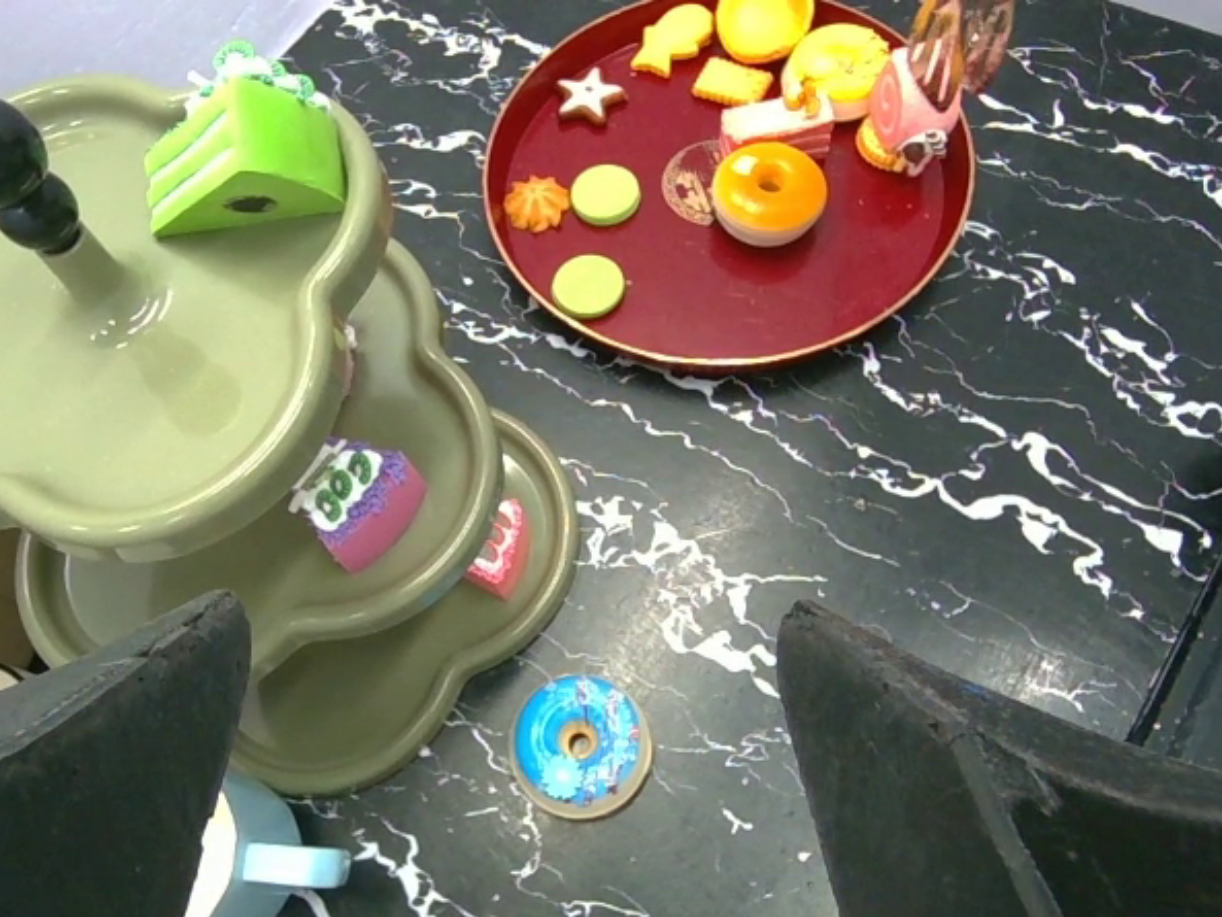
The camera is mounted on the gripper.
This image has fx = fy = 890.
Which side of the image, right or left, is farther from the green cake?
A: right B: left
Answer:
A
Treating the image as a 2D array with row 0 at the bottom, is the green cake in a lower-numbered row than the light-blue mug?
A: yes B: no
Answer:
B
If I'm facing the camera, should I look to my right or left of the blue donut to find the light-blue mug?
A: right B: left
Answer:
A
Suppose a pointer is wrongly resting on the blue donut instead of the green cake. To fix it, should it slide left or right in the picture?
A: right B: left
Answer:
B
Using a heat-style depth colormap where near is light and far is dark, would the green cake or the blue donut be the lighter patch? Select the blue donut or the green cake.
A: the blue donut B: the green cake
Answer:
B
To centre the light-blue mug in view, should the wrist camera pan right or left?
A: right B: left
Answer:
B
